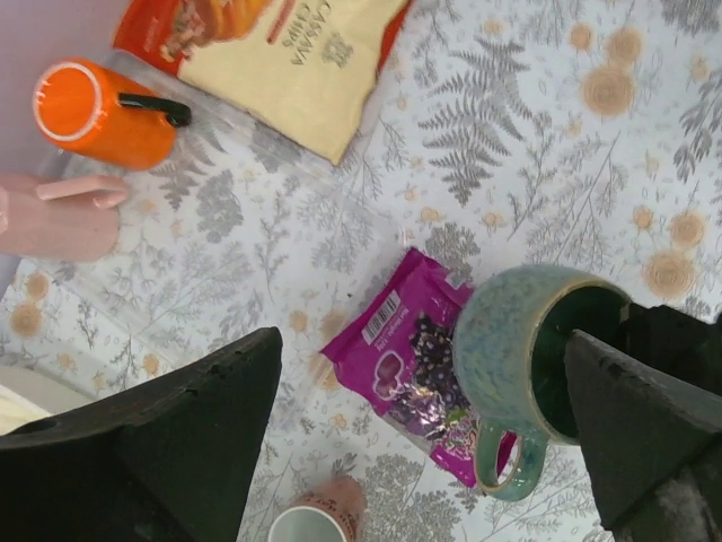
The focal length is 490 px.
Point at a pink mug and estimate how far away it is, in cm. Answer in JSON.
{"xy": [27, 215], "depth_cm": 42.2}
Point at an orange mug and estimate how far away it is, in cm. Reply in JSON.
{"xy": [106, 119], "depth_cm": 42.6}
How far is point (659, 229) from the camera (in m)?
0.426
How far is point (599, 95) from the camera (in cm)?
43.5
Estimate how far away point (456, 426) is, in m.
0.385
